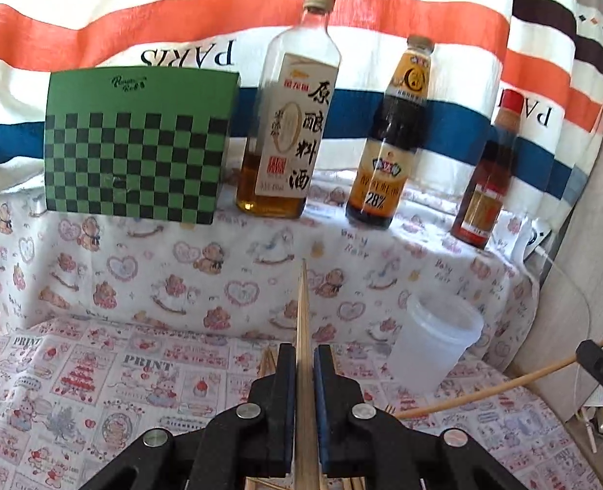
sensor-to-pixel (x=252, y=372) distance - 0.289m
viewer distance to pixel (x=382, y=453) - 0.057m
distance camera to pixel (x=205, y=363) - 0.282m
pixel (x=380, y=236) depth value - 0.324m
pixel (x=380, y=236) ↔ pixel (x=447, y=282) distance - 0.120m
